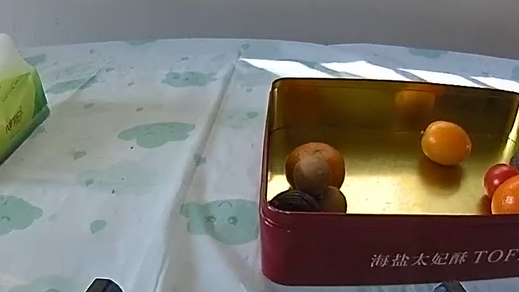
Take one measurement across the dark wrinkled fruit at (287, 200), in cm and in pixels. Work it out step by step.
Actual span ≈ 2.8 cm
Edges: (269, 200), (317, 200)
Span in the image = 317 - 269 = 48 px
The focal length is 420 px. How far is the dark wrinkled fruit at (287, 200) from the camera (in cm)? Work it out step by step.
Depth = focal length × actual span / span in the image = 420 × 2.8 / 48 = 24.5 cm
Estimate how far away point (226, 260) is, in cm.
24.3
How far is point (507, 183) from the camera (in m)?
0.25
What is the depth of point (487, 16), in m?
0.64
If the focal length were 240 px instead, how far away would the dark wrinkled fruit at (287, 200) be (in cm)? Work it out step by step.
Depth = focal length × actual span / span in the image = 240 × 2.8 / 48 = 14.0 cm
